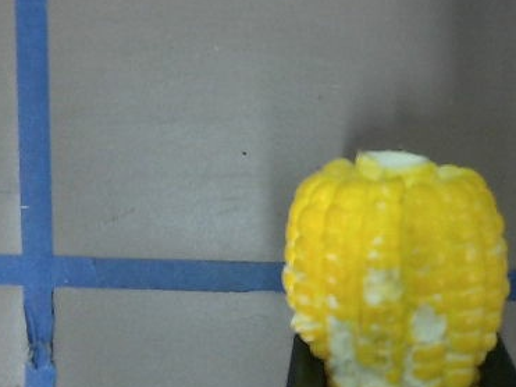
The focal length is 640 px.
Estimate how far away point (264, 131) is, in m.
0.201
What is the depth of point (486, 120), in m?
0.200
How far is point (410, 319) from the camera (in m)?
0.127
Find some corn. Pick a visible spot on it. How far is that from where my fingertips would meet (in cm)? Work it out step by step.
Where the fingertips would meet: at (394, 371), depth ≈ 16.0 cm
Corn: at (394, 276), depth ≈ 12.6 cm
Ahead = object depth - fingertip depth = 12.6 - 16.0 = -3.4 cm
Right of the fingertips ≈ -0.3 cm
Down from the fingertips ≈ -3.1 cm
Straight-line distance = √(ahead² + right² + down²) = √((-3.4)² + (-0.3)² + (-3.1)²) = 4.6 cm
